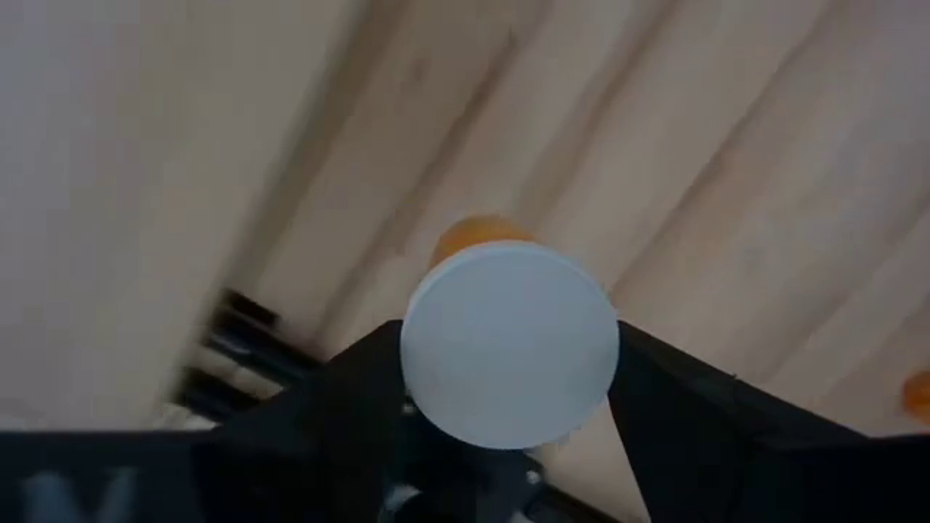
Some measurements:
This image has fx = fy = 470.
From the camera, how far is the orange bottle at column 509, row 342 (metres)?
0.096 m
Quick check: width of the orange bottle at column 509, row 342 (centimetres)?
4.5 cm
